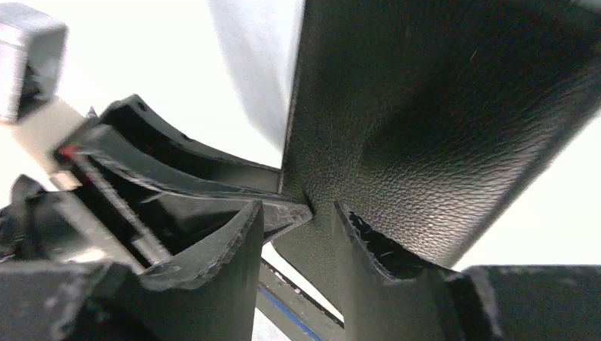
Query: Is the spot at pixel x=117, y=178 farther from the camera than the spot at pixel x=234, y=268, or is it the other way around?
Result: the spot at pixel x=117, y=178
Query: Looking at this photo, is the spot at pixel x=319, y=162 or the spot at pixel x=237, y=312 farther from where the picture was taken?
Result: the spot at pixel x=319, y=162
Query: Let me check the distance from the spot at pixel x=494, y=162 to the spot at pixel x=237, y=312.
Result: about 4.1 in
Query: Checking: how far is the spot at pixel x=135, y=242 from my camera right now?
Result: about 6.4 in
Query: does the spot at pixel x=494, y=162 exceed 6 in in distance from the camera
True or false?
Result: false
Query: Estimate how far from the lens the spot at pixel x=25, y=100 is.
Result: about 5.5 in
